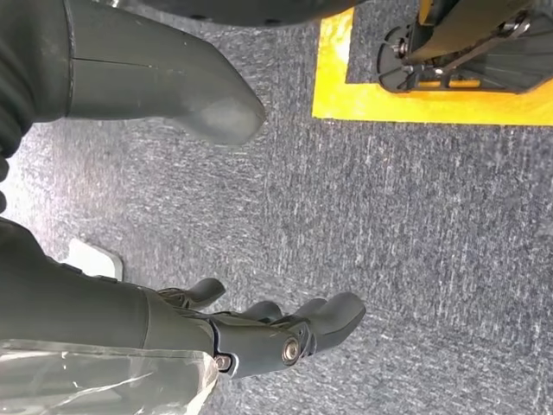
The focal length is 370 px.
Input: Estimate the extra distance from the camera to the spot at pixel (37,185) compared with the spot at pixel (354,257).
Output: 37.6 inches.
Input: Range to the spot at pixel (182,271)?
Output: 45.1 inches.
Input: For the log: distance between the spot at pixel (341,393) and the spot at pixel (37,185)?
Output: 66.2 inches.
Input: depth of the spot at pixel (341,393)
Output: 33.0 inches.
Input: Quick one: depth of the spot at pixel (228,183)?
Output: 39.4 inches.
